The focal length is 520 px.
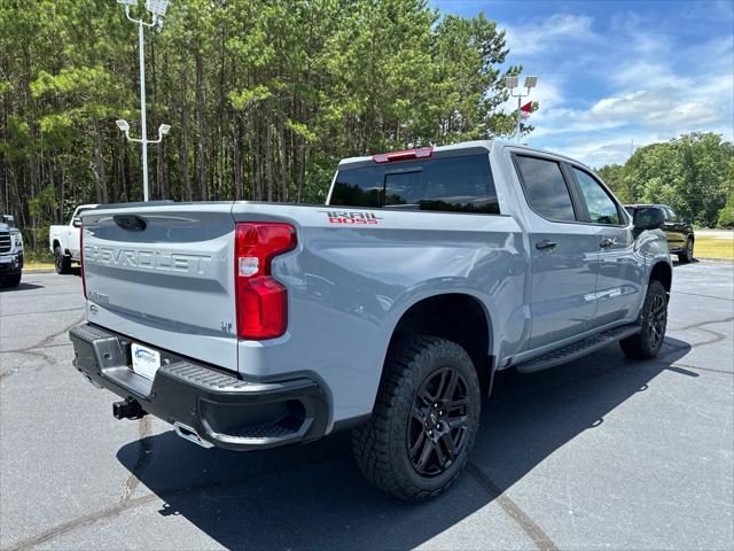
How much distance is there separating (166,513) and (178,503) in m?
0.11

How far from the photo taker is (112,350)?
9.39ft

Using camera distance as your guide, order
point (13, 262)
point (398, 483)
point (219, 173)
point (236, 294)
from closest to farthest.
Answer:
1. point (236, 294)
2. point (398, 483)
3. point (13, 262)
4. point (219, 173)

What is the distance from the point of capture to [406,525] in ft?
8.58

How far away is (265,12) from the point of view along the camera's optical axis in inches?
771

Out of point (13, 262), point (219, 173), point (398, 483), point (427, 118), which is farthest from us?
point (219, 173)

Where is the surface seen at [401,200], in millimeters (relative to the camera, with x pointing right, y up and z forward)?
(269, 577, 3998)

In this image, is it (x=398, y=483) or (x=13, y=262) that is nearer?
(x=398, y=483)

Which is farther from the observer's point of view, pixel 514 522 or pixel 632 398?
pixel 632 398

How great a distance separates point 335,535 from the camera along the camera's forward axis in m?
2.52

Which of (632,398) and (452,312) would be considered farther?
(632,398)

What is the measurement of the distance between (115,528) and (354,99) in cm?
2094

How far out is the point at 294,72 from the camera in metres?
21.6

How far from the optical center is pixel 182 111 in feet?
78.5

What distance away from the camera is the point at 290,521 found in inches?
104

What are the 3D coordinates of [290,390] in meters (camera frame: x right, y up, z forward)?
(-0.31, -0.47, 2.10)

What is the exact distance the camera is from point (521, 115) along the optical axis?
16922mm

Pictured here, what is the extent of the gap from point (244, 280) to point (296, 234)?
28 cm

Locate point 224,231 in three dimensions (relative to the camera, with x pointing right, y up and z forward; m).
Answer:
(-0.59, 0.18, 2.14)

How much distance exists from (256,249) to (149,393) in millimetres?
945

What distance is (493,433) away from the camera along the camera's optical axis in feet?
12.3

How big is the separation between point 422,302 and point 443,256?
0.28 metres

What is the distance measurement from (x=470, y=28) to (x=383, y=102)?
48.4 feet
